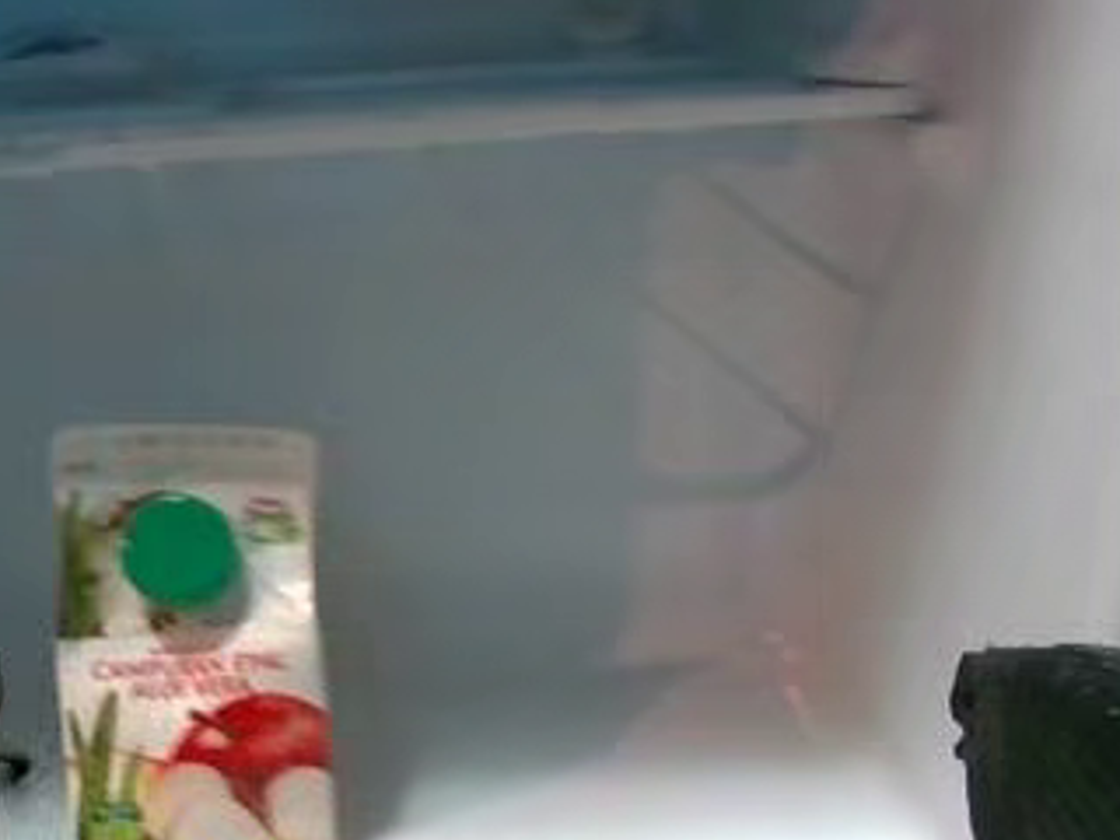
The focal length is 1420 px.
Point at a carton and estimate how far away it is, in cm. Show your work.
Position in the image: (183, 656)
Opposite edges: (54, 667), (323, 651)
Span in pixels = sqrt((323 - 54)^2 + (667 - 651)^2) = 269 px
True span: about 6.9 cm
Depth = focal length * true span / span in pixels = 1420 * 6.9 / 269 = 36.4 cm
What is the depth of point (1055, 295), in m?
0.276
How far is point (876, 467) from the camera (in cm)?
38.5
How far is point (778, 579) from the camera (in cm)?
45.2
